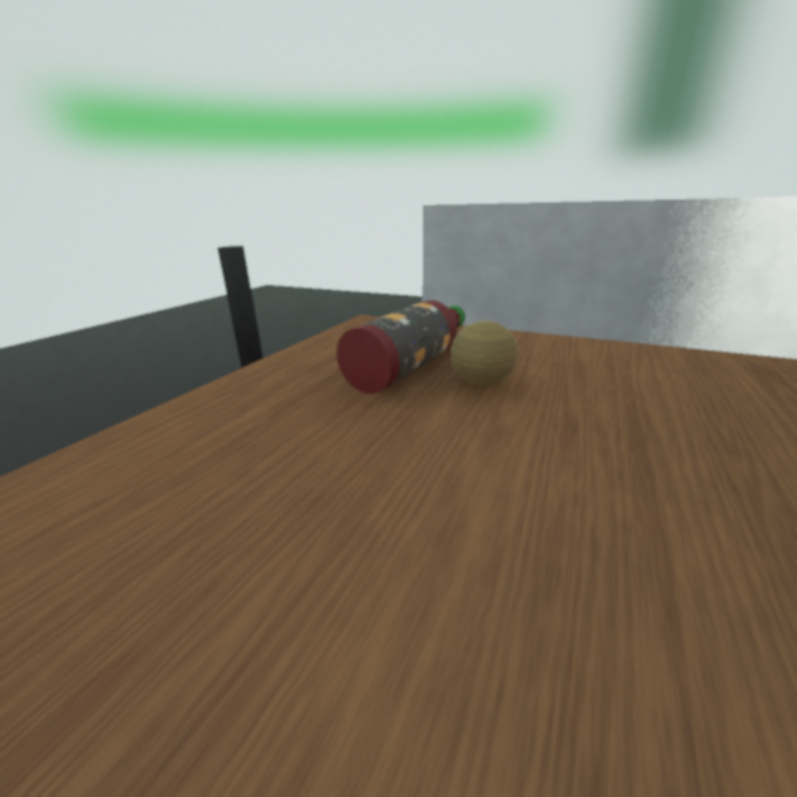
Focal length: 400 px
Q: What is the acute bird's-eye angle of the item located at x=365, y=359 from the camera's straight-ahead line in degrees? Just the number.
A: 34
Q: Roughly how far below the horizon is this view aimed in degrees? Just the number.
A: 26
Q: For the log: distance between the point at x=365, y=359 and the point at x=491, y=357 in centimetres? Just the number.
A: 11
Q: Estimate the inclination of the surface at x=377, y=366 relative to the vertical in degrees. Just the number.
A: 0
